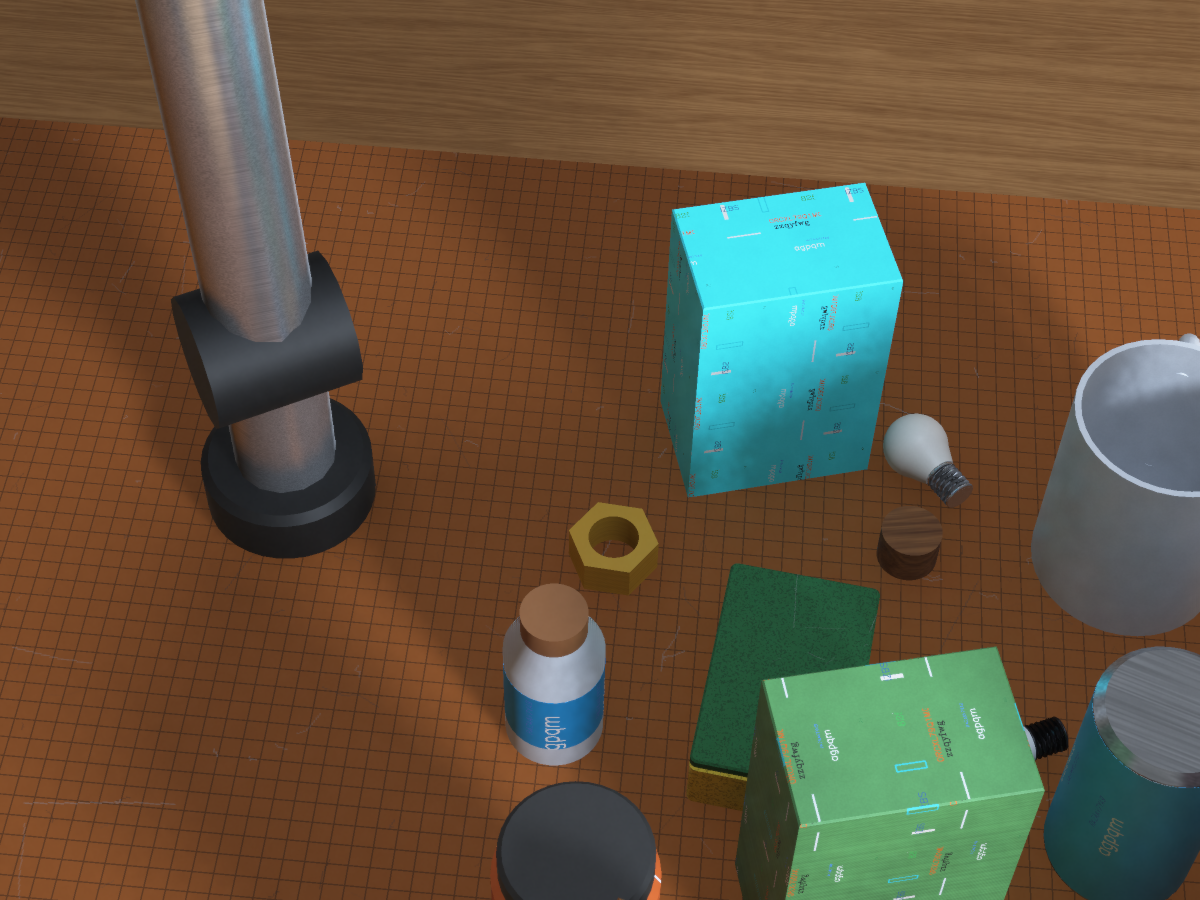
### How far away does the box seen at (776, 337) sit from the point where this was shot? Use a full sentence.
Measured from the camera, the box seen at (776, 337) is 100.4 centimetres away.

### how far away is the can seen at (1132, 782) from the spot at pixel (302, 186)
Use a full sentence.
Taking depth into account, the spot at pixel (302, 186) and the can seen at (1132, 782) are 58.9 centimetres apart.

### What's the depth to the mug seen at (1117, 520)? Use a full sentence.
In camera coordinates, the mug seen at (1117, 520) has a depth of 98.4 centimetres.

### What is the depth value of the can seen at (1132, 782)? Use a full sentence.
From where the picture was taken, the can seen at (1132, 782) is about 87.5 centimetres away.

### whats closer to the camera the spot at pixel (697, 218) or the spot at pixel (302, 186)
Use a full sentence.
Looking at the spot at pixel (697, 218) and the spot at pixel (302, 186), what sits nearer the lens is the spot at pixel (697, 218).

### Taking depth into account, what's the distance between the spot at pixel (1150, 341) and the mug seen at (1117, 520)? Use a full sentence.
Going straight from the spot at pixel (1150, 341) to the mug seen at (1117, 520) covers 9.0 centimetres.

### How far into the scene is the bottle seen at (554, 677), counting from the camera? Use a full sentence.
Measured from the camera, the bottle seen at (554, 677) is 94.4 centimetres away.

